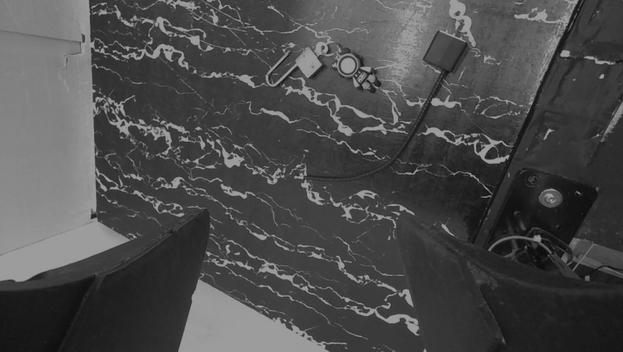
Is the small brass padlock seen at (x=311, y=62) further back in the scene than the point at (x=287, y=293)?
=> no
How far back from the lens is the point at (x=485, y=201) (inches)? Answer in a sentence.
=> It's 14.1 inches away.
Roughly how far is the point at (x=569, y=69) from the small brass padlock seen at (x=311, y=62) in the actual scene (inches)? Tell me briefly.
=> ~10.5 inches
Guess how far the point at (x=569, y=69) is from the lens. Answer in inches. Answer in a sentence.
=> I'd estimate 11.8 inches.
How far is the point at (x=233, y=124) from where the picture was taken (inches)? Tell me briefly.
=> Somewhere near 19.0 inches.
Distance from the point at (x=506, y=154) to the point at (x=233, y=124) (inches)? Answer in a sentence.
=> It's about 14.2 inches.
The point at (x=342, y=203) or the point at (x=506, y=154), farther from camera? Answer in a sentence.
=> It would be the point at (x=342, y=203).
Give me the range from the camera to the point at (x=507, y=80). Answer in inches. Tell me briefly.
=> Maybe 12.6 inches.
